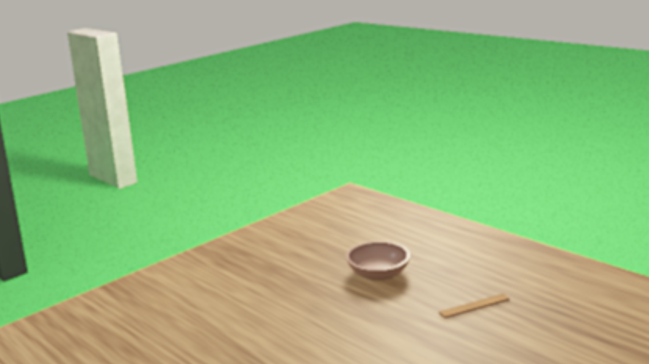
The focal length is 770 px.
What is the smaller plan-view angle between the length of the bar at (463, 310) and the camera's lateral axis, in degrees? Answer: 23 degrees
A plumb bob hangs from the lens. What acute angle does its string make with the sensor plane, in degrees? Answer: 21 degrees
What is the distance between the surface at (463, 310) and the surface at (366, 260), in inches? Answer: 6.7 inches
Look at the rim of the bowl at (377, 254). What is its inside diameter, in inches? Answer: 3.0 inches
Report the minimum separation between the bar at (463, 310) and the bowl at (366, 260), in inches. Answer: 3.5 inches
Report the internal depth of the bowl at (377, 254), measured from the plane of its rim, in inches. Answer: 0.7 inches
